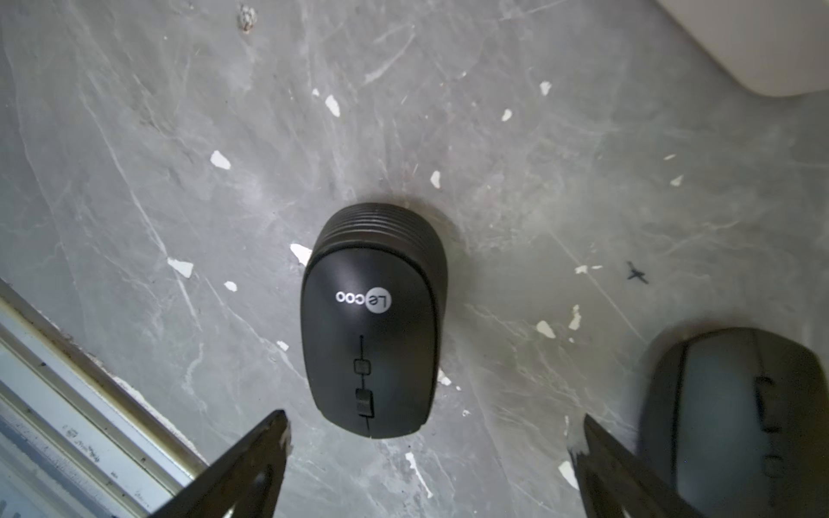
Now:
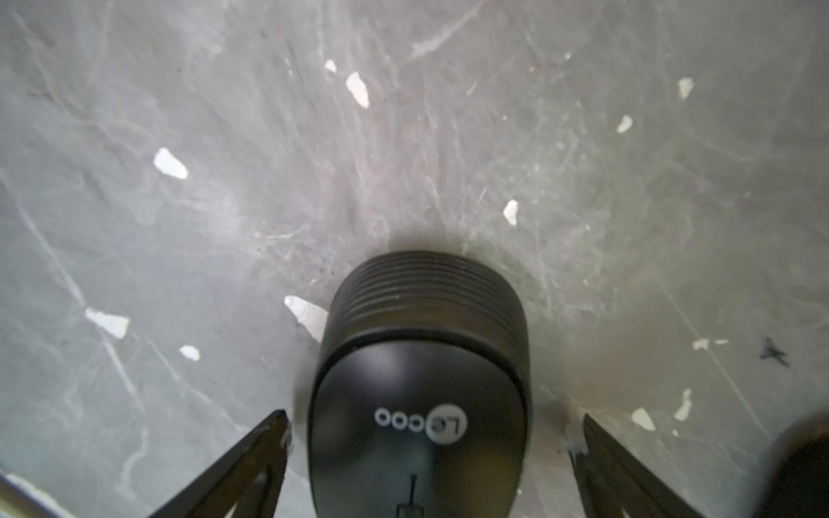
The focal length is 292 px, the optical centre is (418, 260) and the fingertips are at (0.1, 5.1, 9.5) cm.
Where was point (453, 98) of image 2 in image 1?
[392, 106]
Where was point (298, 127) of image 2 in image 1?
[297, 132]
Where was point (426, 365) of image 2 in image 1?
[364, 263]
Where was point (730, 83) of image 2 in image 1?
[576, 83]
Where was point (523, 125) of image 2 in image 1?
[438, 120]
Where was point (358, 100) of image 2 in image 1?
[333, 112]
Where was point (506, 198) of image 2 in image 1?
[432, 170]
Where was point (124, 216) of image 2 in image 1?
[192, 195]
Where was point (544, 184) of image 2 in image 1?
[456, 159]
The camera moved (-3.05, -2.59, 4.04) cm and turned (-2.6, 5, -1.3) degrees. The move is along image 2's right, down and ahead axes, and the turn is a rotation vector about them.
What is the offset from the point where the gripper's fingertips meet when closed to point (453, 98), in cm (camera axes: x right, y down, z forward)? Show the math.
In image 1: (392, 106)
Lens distortion: small
Without the rotation = (392, 106) rotated by (2.6, -5, 1.3) degrees = (369, 86)
Parallax in x = 369 − 453 = -84 px
Pixels from centre = 369 − 418 = -49 px
Depth = (focal length × move right − pixels from centre × move ahead) ÷ parallax = (292 × (-3.05) − (-49) × 4.04) ÷ (-84) = (-890.6 − (-197.96)) ÷ (-84) = -692.64 ÷ (-84) = 8.2 cm
Right of the camera ≈ 1.0 cm
Down from the camera ≈ -4.3 cm
From the fingertips = (right, down, depth) − fingertips = (1.0, -4.3, 8.2) − (0.1, 5.1, 9.5) = (0.9, -9.4, -1.3) cm
Is that point where the fingertips would close? no
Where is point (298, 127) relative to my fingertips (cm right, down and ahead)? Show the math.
In image 1: (297, 132)
Lens distortion: small
Without the rotation = (297, 132) rotated by (2.6, -5, 1.3) degrees = (266, 107)
Parallax in x = 266 − 298 = -32 px
Pixels from centre = 266 − 418 = -152 px
Depth = (focal length × move right − pixels from centre × move ahead) ÷ parallax = (292 × (-3.05) − (-152) × 4.04) ÷ (-32) = (-890.6 − (-614.08)) ÷ (-32) = -276.52 ÷ (-32) = 8.6 cm
Right of the camera ≈ -3.6 cm
Down from the camera ≈ -3.7 cm
From the fingertips = (right, down, depth) − fingertips = (-3.6, -3.7, 8.6) − (0.1, 5.1, 9.5) = (-3.7, -8.8, -0.9) cm
Is that point where the fingertips would close? no
